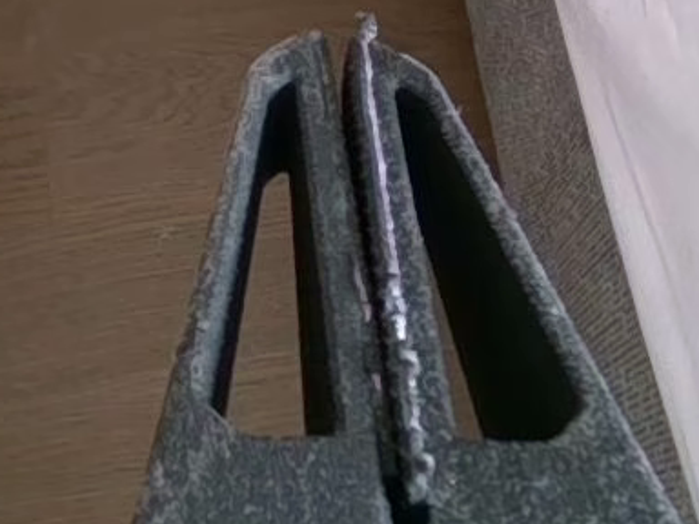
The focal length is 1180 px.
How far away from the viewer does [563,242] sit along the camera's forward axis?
2.088 ft

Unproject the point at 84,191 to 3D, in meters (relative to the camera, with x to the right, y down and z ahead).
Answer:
(-0.202, -0.054, 0.872)

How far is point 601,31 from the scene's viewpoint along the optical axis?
506 millimetres

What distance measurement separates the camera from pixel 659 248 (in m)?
0.495

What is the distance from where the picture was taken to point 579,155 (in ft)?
1.921

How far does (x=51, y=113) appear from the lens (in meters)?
0.885

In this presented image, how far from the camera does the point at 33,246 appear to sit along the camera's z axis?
0.860 metres

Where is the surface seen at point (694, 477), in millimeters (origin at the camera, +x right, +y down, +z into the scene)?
(137, 85, 501)

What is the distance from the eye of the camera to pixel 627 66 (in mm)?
491

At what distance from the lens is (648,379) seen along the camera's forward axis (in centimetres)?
54.0

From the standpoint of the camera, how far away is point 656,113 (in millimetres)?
475
